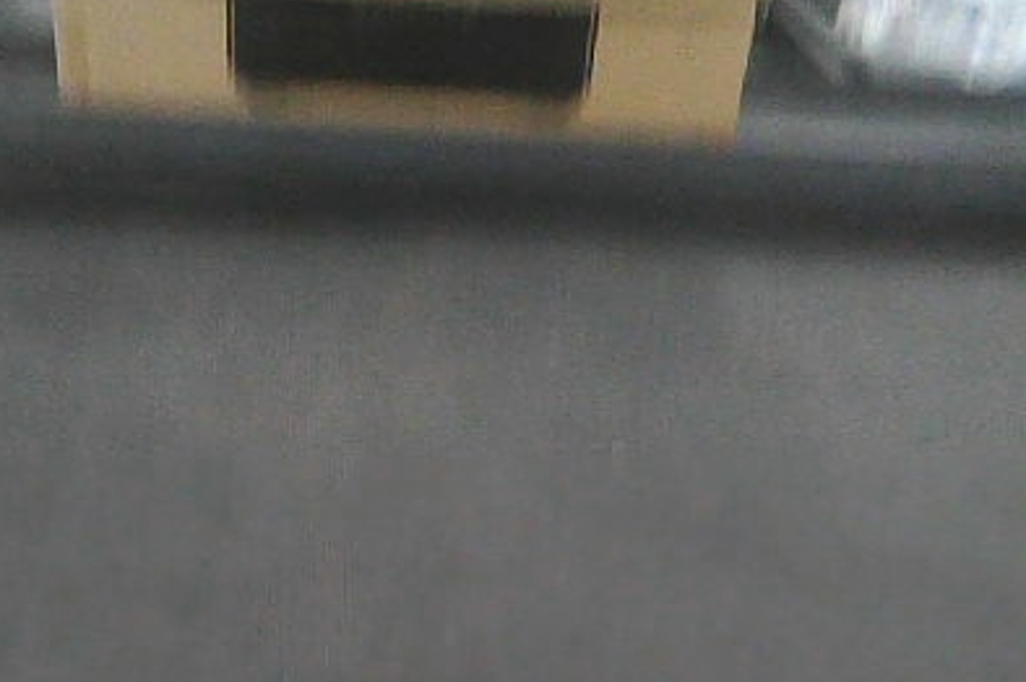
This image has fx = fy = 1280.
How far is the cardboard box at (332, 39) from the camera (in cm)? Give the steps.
True size ≈ 45.8 cm
Opposite edges: (58, 39), (751, 39)
Apparent size = 751 - 58 = 693 px
Depth = focal length * true size / apparent size = 1280 * 45.8 / 693 = 84.6 cm
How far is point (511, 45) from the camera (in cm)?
85.9
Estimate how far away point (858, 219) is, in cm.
92.8
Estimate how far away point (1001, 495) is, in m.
0.690
